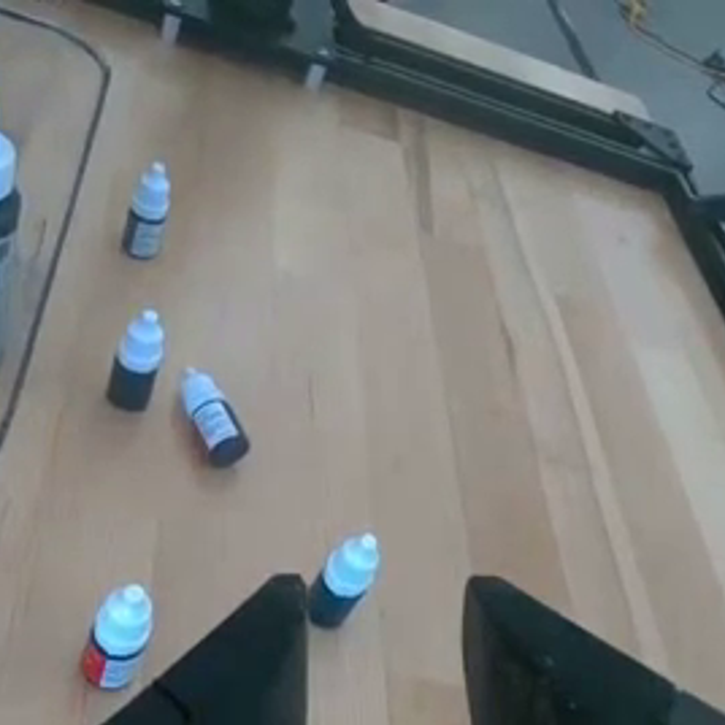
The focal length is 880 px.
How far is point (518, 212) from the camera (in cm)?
61.3
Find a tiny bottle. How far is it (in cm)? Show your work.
Pixel: (142, 347)
Edges: (124, 410), (151, 310)
Size in pixels = sqrt((151 - 124)^2 + (410 - 310)^2) = 104 px
True size: about 4.5 cm
Distance = focal length * true size / size in pixels = 880 * 4.5 / 104 = 38.1 cm
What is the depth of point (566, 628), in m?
0.09
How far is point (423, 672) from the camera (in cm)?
34.1
